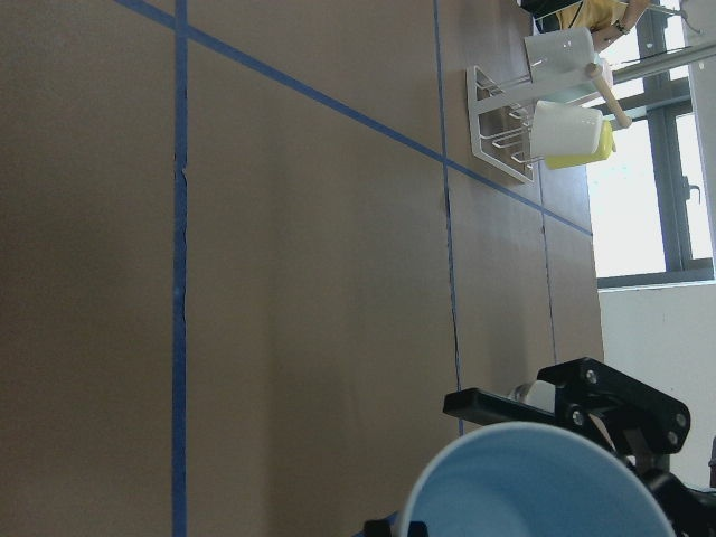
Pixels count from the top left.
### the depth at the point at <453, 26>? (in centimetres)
74.6 centimetres.

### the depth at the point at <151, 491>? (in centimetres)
30.9 centimetres.

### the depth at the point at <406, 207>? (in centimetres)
58.5 centimetres.

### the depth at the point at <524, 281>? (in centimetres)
87.0 centimetres.

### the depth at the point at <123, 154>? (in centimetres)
31.7 centimetres.

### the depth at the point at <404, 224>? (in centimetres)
57.7 centimetres.

